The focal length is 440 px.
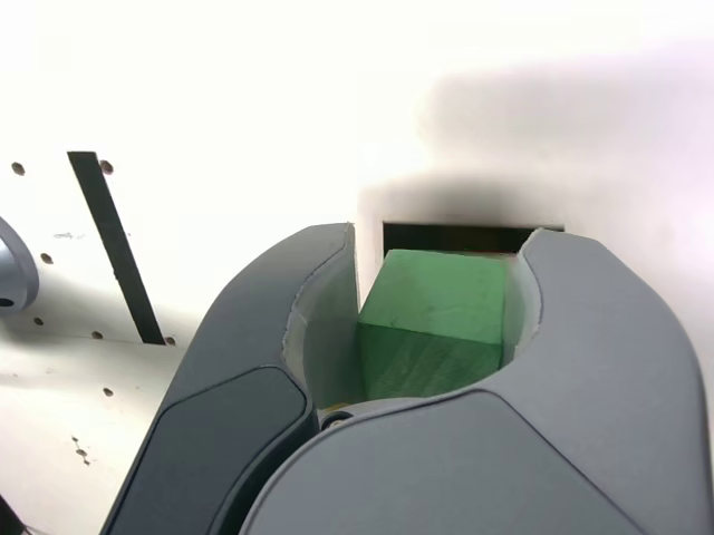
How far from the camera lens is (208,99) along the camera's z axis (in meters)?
0.229

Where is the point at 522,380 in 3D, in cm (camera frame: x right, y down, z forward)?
(2.5, 1.6, 6.3)

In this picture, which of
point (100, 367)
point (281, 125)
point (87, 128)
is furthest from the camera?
point (100, 367)

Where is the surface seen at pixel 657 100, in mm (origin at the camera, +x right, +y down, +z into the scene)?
(136, -75, 193)

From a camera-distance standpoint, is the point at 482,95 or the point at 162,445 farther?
the point at 482,95

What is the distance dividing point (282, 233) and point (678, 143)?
0.679ft

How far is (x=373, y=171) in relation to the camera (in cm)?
23.3

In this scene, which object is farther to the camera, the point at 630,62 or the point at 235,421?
the point at 630,62

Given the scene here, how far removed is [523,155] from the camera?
0.215 meters

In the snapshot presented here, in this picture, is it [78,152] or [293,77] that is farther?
[78,152]

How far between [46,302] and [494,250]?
13.02 inches

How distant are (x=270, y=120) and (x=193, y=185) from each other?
65 millimetres

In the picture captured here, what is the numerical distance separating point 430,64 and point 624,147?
100mm

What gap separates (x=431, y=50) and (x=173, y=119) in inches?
5.57

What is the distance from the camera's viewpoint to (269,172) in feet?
0.800

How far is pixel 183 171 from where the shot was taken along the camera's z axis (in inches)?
9.97

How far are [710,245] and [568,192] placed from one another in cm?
7.8

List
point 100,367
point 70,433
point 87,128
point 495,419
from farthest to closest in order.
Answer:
point 70,433 → point 100,367 → point 87,128 → point 495,419

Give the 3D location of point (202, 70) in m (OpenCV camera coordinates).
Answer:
(-0.078, -0.101, 0.222)

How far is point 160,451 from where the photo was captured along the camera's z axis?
64mm

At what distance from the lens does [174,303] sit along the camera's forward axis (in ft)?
1.014

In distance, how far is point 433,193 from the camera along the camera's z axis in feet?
0.766

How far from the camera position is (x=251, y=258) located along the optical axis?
277 millimetres
